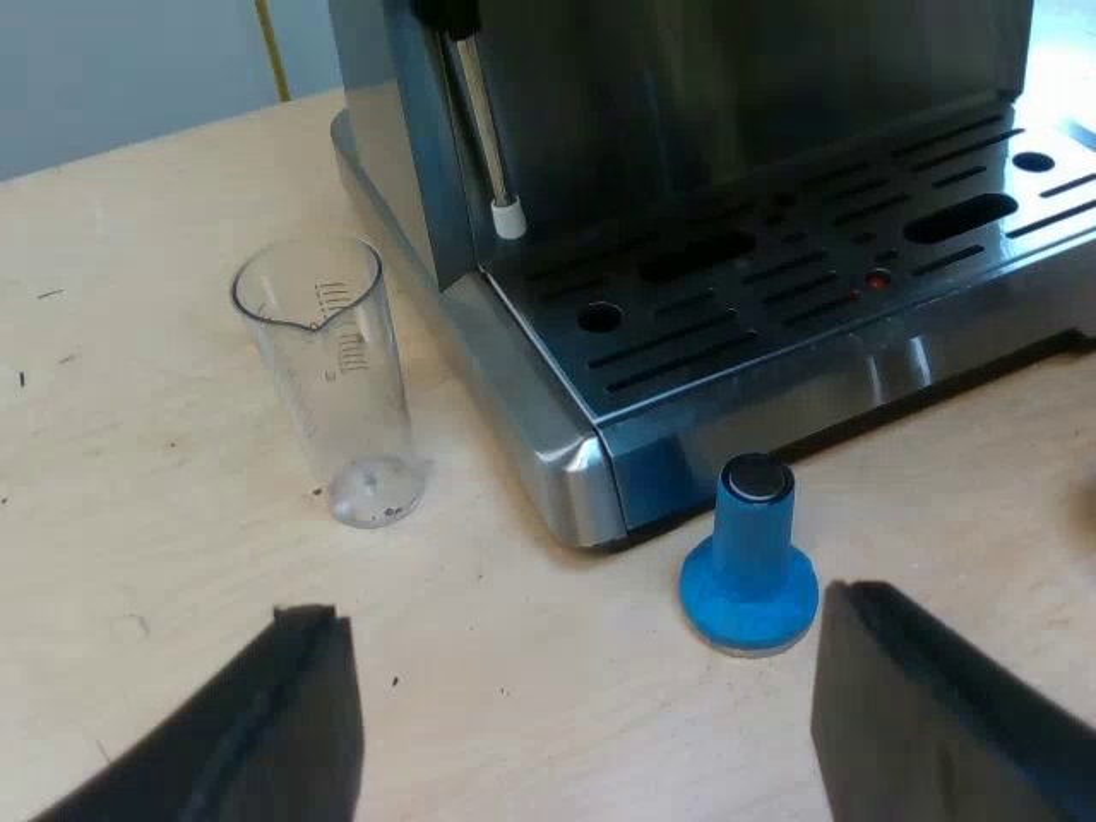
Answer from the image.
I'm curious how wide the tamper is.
Approximately 4.3 cm.
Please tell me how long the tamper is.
I'd guess 7.2 cm.
